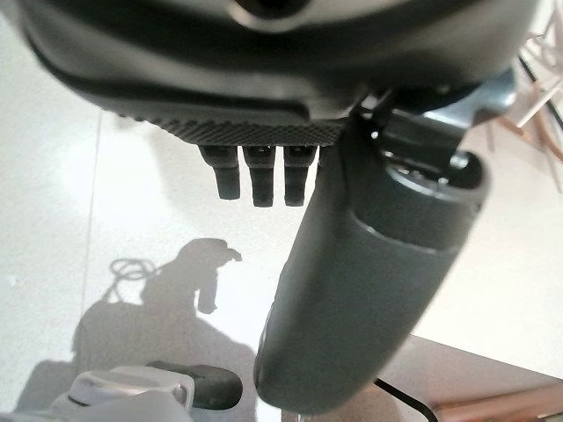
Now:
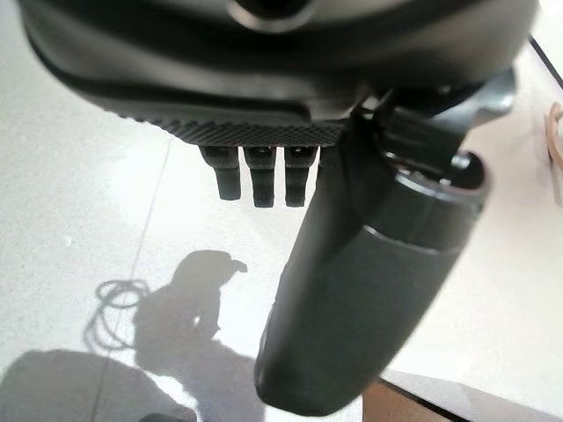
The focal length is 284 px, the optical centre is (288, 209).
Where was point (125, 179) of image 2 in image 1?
[58, 203]
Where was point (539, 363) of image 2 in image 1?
[473, 297]
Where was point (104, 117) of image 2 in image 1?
[20, 140]
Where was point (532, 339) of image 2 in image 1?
[467, 278]
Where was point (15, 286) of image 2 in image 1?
out of view
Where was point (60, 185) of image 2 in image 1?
out of view
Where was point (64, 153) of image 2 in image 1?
out of view
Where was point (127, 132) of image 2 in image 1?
[50, 152]
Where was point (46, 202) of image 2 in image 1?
out of view
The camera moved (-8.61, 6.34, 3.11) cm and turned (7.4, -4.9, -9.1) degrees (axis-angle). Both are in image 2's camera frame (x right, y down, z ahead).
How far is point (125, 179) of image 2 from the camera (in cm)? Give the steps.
In image 1: (58, 203)
Lens distortion: small
Corrected for the turn = (58, 203) rotated by (-7.4, 4.9, 9.1) degrees = (97, 207)
Disparity in x = 97 - 125 = -28 px
Pixels from centre = 97 - 288 = -191 px
Depth = (focal length · move right - pixels from centre · move ahead) / disparity = (284 · (-8.61) - (-191) · 3.11) / (-28) = (-2445.24 - (-594.01)) / (-28) = -1851.23 / (-28) = 66.1 cm
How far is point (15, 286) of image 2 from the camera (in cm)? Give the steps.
In image 1: out of view, so can't triangulate
Depth ≈ 54.2 cm
